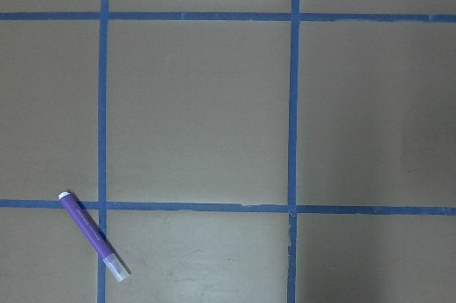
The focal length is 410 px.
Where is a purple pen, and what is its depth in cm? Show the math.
Position in the image: (80, 216)
Edge pixels: (62, 192), (124, 277)
Span in pixels = √((124 - 62)² + (277 - 192)²) = 105 px
True span ≈ 13.4 cm
Distance from the camera = focal length · true span / span in pixels = 410 · 13.4 / 105 = 52.3 cm
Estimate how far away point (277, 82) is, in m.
0.508
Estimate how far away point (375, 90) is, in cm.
50.5
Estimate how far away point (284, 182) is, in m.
0.511
